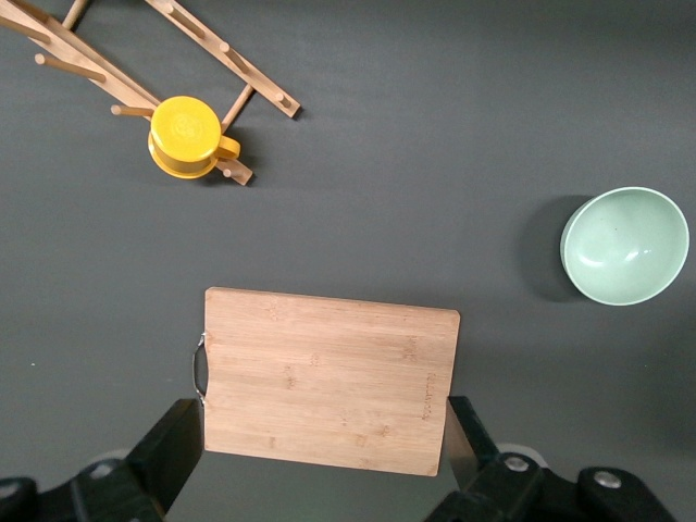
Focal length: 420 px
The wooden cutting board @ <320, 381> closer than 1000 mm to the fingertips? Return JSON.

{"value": true}

